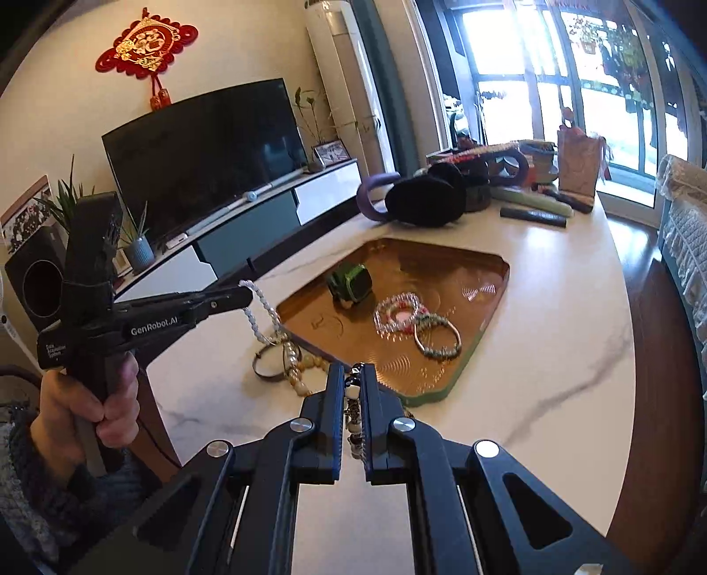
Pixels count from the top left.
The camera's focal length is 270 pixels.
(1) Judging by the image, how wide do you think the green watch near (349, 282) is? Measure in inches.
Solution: roughly 2.2 in
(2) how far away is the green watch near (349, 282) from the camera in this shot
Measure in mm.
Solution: roughly 346 mm
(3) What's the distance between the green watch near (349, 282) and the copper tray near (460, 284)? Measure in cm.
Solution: roughly 14.7 cm
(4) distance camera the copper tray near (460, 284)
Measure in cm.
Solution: roughly 34.1 cm
